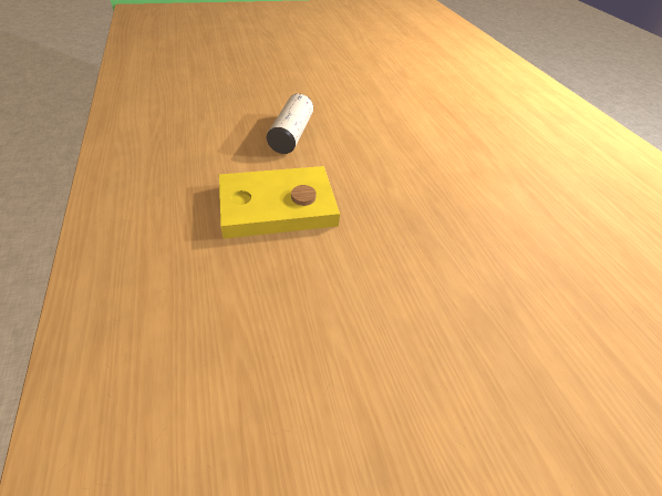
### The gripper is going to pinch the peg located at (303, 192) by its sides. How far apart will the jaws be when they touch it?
36 mm

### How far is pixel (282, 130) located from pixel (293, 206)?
164 mm

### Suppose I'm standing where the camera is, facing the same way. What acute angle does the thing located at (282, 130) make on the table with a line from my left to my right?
78°

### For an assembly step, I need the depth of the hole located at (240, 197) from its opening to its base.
7 mm

